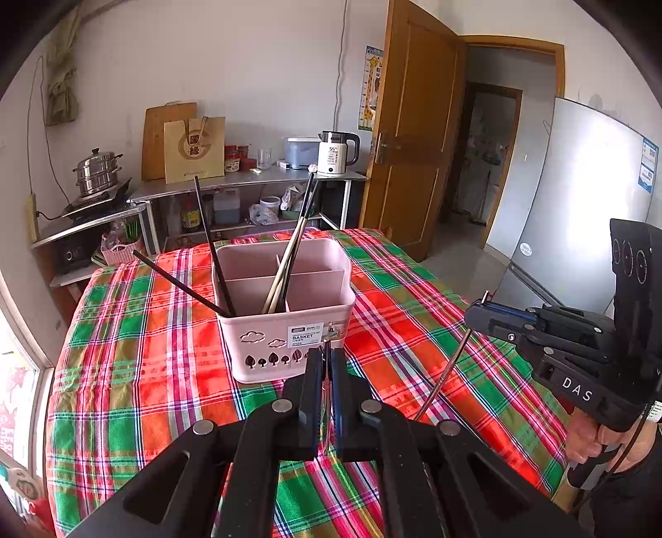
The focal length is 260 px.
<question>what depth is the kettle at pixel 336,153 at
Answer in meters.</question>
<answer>1.12 meters</answer>
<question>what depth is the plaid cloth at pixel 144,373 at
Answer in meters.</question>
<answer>0.26 meters</answer>
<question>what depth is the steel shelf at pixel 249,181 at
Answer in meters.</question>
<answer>1.02 meters</answer>
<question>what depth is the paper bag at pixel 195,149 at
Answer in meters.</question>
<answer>0.96 meters</answer>
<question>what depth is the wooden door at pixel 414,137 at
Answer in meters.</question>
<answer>1.28 meters</answer>
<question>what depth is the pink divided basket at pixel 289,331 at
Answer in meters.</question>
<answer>0.26 meters</answer>
